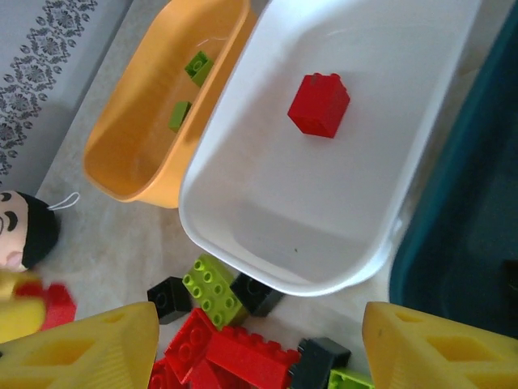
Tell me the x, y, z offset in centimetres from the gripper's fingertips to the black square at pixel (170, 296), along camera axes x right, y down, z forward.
(-7.8, 5.1, 18.5)
